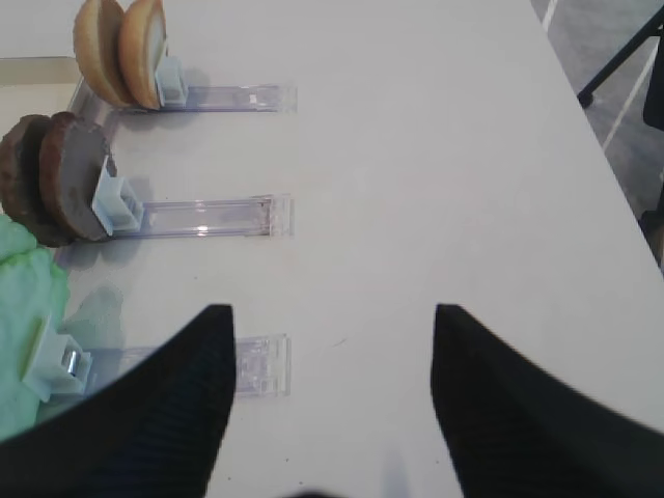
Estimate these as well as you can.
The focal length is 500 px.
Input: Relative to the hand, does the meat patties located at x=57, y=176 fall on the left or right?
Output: That's left.
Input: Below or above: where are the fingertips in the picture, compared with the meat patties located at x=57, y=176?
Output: In the picture, the fingertips are below the meat patties located at x=57, y=176.
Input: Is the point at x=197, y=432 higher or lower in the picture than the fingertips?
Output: In the picture, the point at x=197, y=432 appears lower than the fingertips.
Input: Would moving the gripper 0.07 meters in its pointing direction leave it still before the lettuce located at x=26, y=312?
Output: Yes.
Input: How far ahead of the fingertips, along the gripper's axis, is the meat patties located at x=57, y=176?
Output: About 8.2 inches.
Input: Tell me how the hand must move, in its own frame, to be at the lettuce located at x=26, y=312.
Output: Move the gripper 6.7 inches to the left, 3.1 inches down and 5.7 inches forward.
